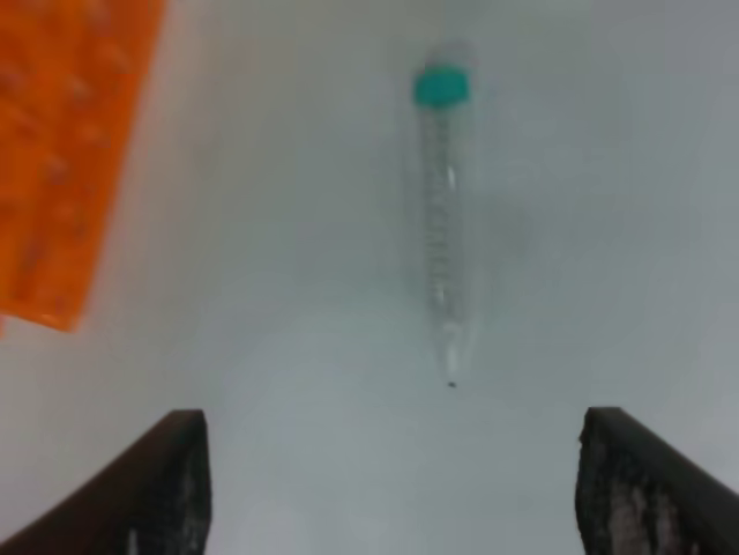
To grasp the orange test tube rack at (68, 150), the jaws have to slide left.
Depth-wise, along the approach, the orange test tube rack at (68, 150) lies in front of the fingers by 17.1 centimetres.
